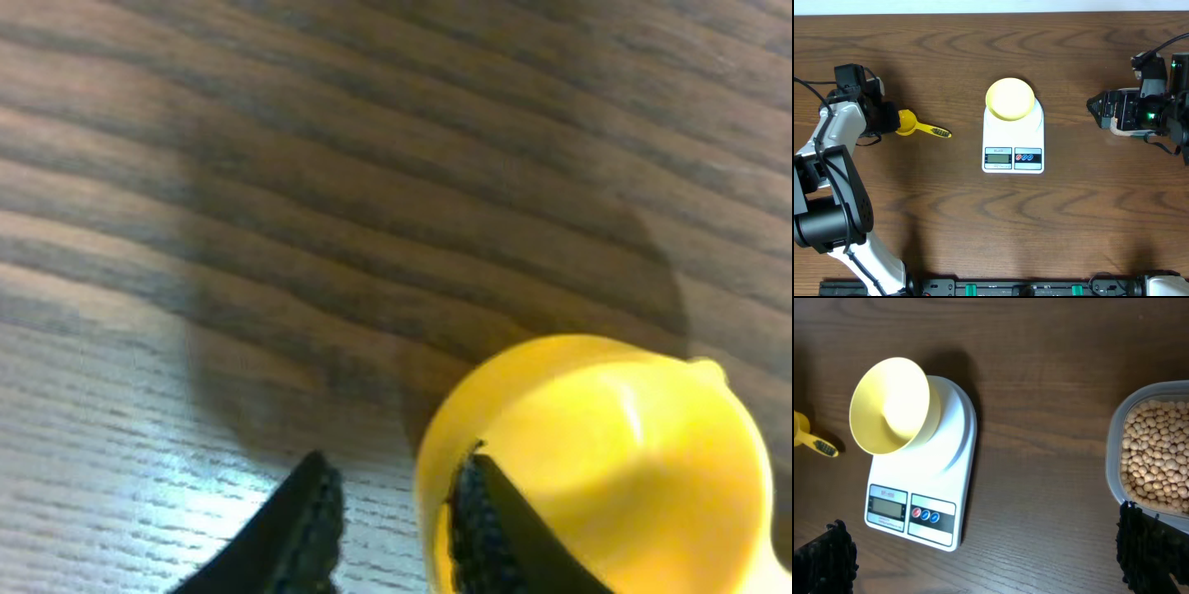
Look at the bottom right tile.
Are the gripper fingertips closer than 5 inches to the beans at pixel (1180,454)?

no

